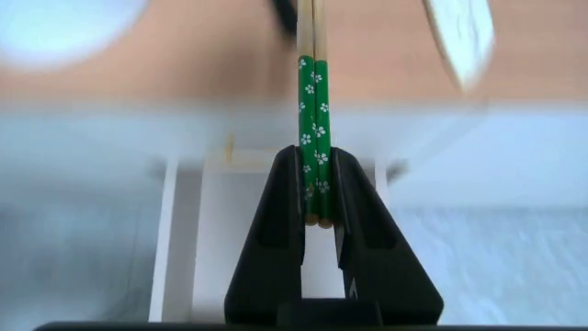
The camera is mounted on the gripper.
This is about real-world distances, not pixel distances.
The distance separating the spot at pixel (537, 77) and the spot at pixel (571, 307) is roughly 41.7 inches.
The depth of the spot at pixel (374, 157) is 17.8 inches.
The range from the camera to the spot at pixel (482, 284) is 35.6 inches.
